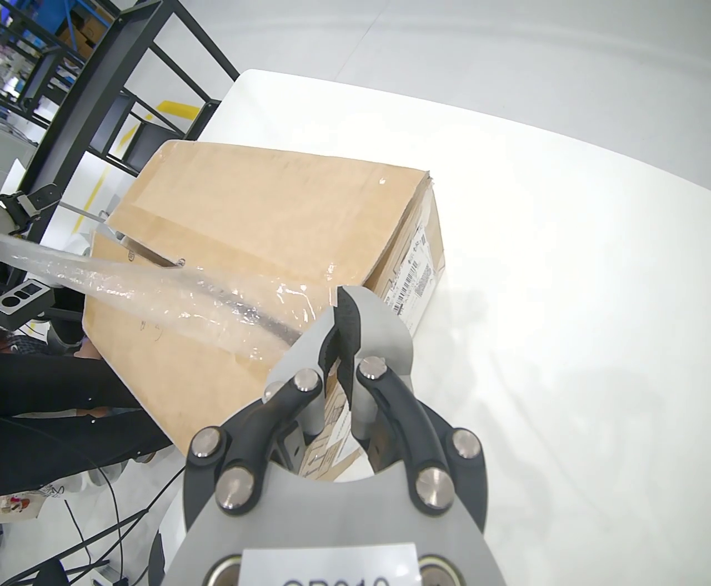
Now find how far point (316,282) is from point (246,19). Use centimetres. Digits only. 247.6
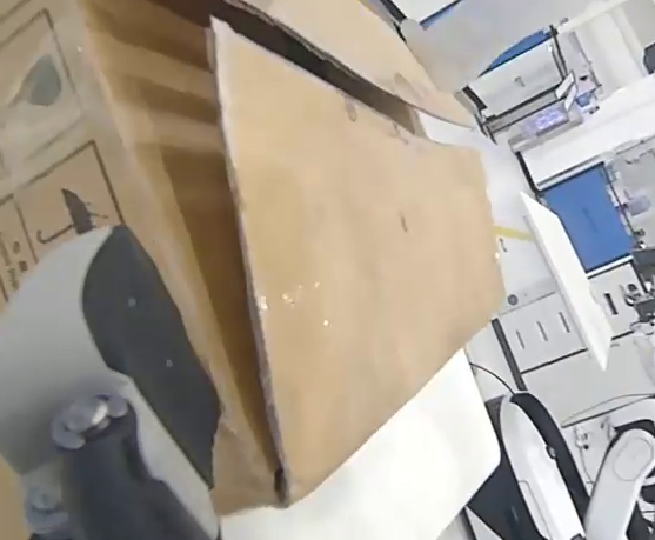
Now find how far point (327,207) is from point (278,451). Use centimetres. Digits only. 7.4
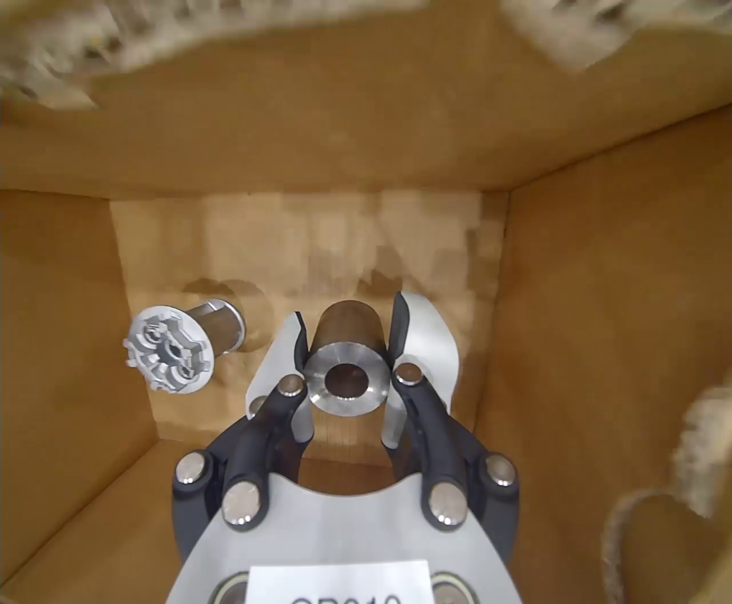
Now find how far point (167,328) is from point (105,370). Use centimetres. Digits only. 9.9
